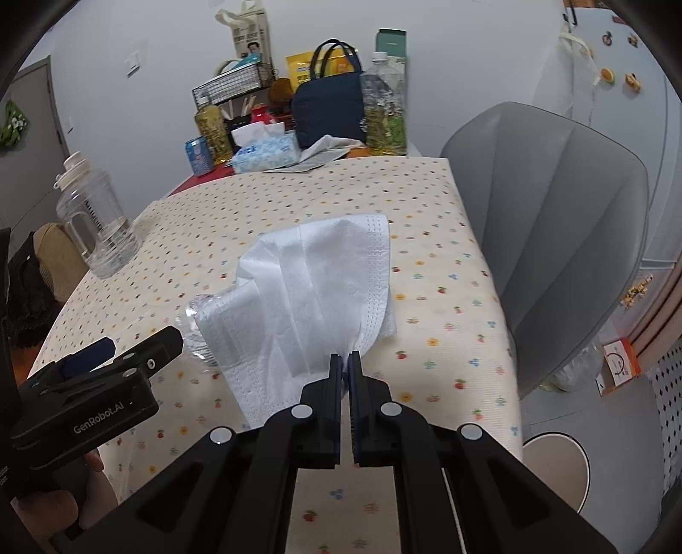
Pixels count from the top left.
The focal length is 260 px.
Query: I need to know which is nearer the camera, the white paper tissue at column 316, row 294 or the grey chair at column 563, row 239.
Result: The white paper tissue
Query: Which is at less depth: pixel column 191, row 196 or the flowered tablecloth at column 426, row 264?
Result: The flowered tablecloth at column 426, row 264
Query: Need the camera-distance difference: pixel column 300, row 111 minus pixel column 170, row 243. (Unit: cm)
Result: 15.5 centimetres
Query: Tell me the distance from the camera to pixel column 559, row 251. (Unit: cm)
Result: 34.5 centimetres
